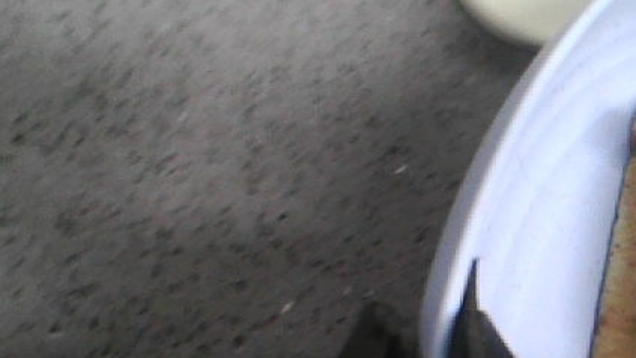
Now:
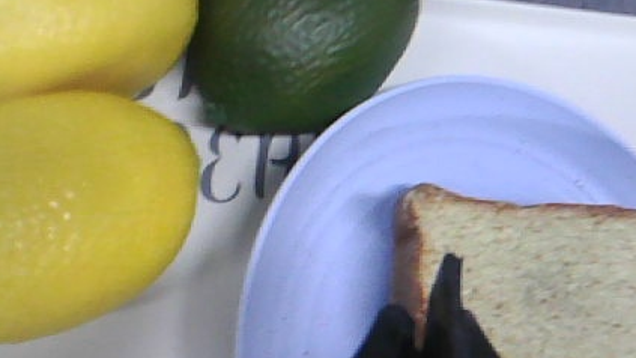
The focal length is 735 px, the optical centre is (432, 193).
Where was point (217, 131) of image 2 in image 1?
out of view
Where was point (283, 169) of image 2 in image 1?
out of view
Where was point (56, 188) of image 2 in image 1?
out of view
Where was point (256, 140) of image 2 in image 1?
out of view
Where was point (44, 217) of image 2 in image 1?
out of view
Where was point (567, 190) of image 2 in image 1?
out of view
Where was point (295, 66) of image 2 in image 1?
out of view
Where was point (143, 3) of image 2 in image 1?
out of view
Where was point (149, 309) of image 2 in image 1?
out of view
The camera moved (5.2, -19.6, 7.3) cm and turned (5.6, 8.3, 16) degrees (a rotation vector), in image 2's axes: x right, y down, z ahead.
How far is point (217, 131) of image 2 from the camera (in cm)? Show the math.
Same point in image 1: out of view, so can't triangulate
Estimated depth ≈ 25.7 cm
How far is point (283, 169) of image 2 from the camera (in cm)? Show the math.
Same point in image 1: out of view, so can't triangulate
Estimated depth ≈ 26.7 cm
